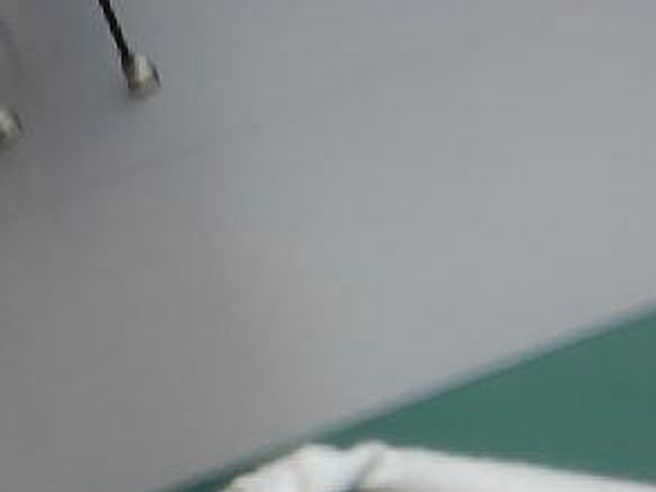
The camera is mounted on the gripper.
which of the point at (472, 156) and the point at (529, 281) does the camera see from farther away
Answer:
point at (472, 156)
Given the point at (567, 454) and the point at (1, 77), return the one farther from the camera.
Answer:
point at (1, 77)
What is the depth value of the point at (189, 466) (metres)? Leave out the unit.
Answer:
1.7
